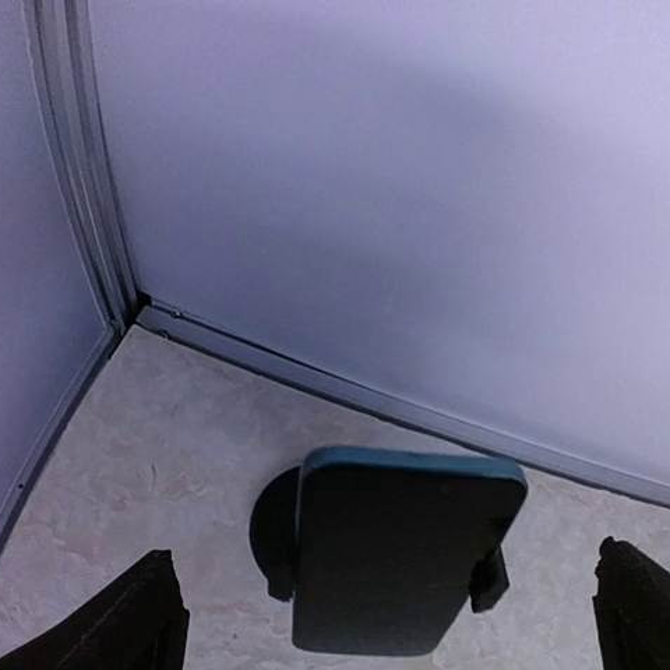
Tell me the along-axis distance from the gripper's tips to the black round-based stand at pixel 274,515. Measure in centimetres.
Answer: 19.2cm.
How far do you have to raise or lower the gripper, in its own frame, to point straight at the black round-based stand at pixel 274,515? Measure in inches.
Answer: 7.4in down.
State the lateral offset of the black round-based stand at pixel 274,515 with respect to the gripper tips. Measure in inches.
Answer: 3.2in to the left.
